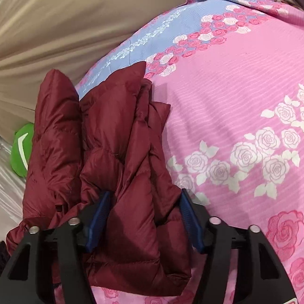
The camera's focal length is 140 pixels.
The actual distance between the maroon puffer jacket at pixel x=105, y=149 and point x=153, y=194 is close to 5.6 cm.
Along the camera's viewing axis, the pink floral bedsheet at pixel x=248, y=93 is 12.5 cm out.
The z-distance from the camera to point x=146, y=114 is 15.8 cm.
The estimated depth of point x=165, y=108 from the camera is 18.1 cm.
The z-distance from the camera to the maroon puffer jacket at pixel x=105, y=149 is 12.1 cm.
Point x=153, y=194 has a depth from the camera of 11.4 cm.
The scene depth at point x=224, y=56 is 16.9 cm.
